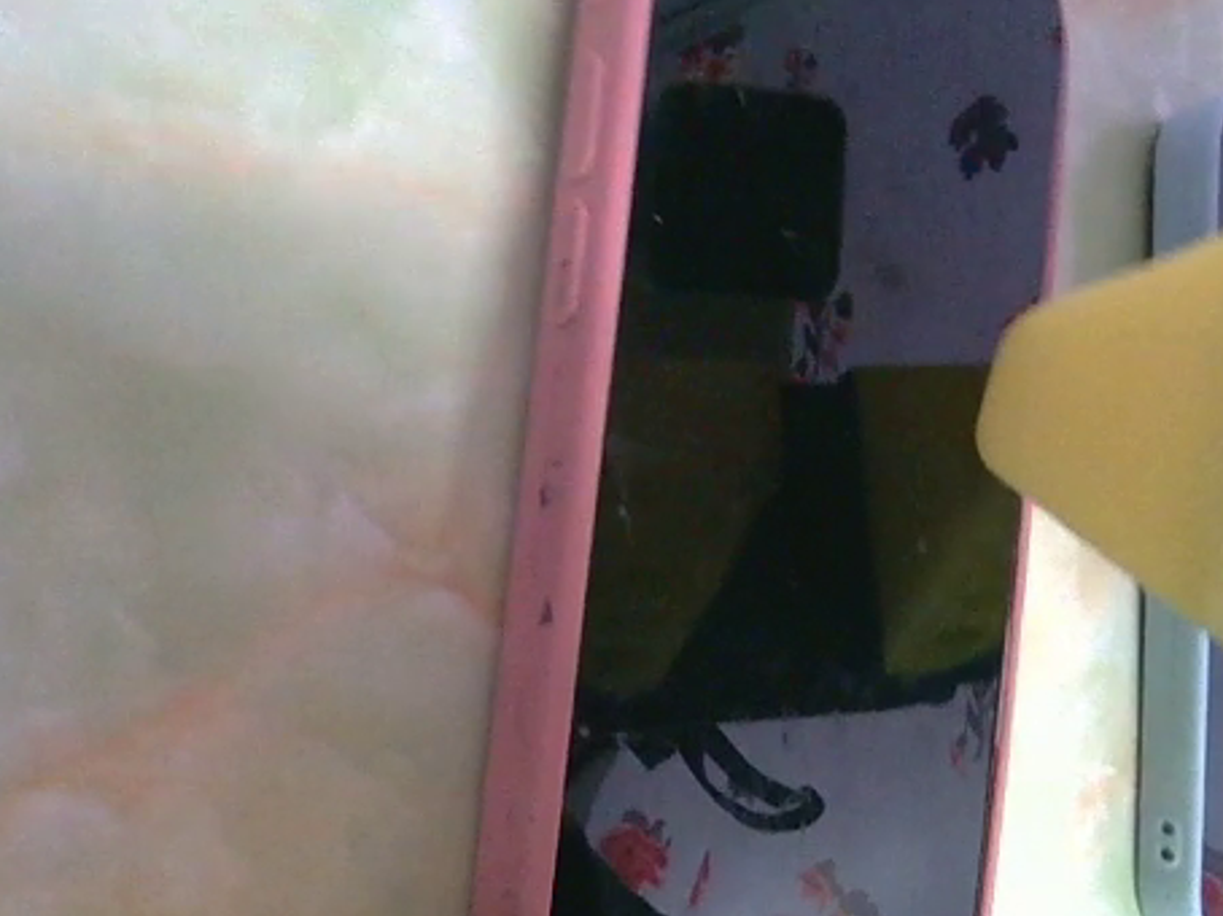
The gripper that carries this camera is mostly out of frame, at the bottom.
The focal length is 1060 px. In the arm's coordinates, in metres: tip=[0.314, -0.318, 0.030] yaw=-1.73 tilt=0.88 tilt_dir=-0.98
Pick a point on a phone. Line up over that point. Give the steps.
Phone: at (742, 736)
Spot straight below the gripper: (604, 897)
Error right in the picture ≈ 0.017 m
Error up in the picture ≈ 0.015 m
Picture right, in the arm's axes = (cos(yaw), sin(yaw)) = (cos(-1.73), sin(-1.73)) = (-0.159, -0.987)
Picture up, in the arm's axes = (-sin(yaw), cos(yaw)) = (0.987, -0.159)
Move = error right · picture right + error up · picture up = 0.017 · (-0.159, -0.987) + 0.015 · (0.987, -0.159) = (0.012, -0.019) m
Goal = tip + move = (0.314, -0.318) + (0.012, -0.019) = (0.326, -0.337) m
Distance to move = √(0.012² + (-0.019)²) = 0.022 m
Lined up before moving (within 0.02 m)? 0.022 ≥ 0.02, so no
